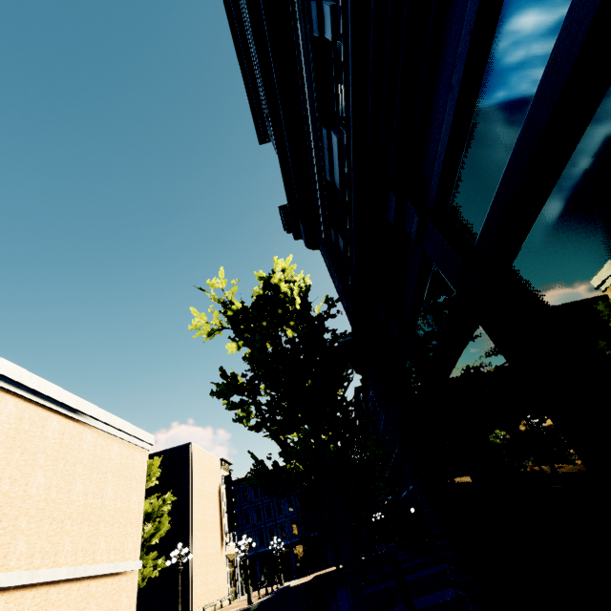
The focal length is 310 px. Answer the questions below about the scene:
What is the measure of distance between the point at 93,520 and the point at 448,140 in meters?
20.8

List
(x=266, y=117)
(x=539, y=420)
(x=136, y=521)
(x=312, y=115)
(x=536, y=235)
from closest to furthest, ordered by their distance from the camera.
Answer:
(x=536, y=235) < (x=539, y=420) < (x=312, y=115) < (x=266, y=117) < (x=136, y=521)

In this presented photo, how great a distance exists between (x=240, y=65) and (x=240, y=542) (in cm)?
2750

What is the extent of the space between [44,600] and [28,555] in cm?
191

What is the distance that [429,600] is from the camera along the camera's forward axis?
7293mm

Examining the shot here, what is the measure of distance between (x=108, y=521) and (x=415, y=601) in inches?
626

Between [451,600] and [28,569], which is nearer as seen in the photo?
[451,600]

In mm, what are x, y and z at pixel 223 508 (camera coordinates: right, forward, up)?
(-8254, 30891, -20513)

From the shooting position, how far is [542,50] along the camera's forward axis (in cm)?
120

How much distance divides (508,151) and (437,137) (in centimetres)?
55

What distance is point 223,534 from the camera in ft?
96.4

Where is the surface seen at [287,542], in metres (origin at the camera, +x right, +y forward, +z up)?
(-2.50, 43.31, -33.63)

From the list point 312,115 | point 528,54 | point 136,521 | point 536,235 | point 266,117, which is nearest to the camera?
point 528,54

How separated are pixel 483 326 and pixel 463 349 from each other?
0.64 meters

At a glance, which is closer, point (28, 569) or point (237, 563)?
point (28, 569)

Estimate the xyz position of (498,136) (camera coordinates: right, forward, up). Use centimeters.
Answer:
(96, 152, 84)

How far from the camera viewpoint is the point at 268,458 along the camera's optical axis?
28.1 feet

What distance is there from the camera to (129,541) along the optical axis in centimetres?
1691

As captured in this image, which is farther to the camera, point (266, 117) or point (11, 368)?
point (11, 368)

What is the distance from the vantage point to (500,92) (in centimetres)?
144

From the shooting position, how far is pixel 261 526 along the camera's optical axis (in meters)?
45.1

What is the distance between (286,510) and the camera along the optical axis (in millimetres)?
45969

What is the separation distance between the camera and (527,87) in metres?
1.30
